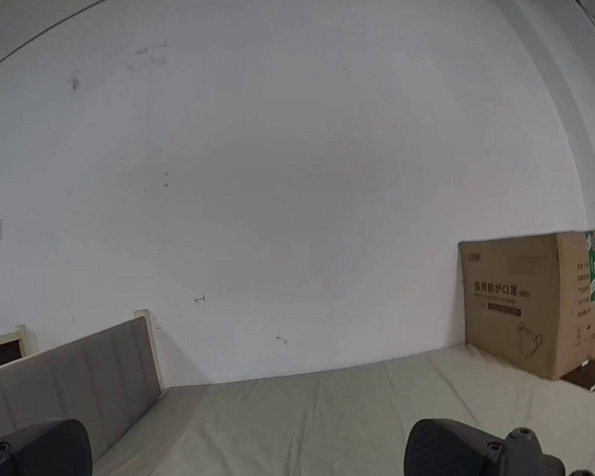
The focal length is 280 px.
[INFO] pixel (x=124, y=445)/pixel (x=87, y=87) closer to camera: Pixel (x=124, y=445)
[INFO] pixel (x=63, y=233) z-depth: 44.5 inches
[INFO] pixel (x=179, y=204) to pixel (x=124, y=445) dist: 39.4 inches
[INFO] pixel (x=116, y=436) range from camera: 23.7 inches
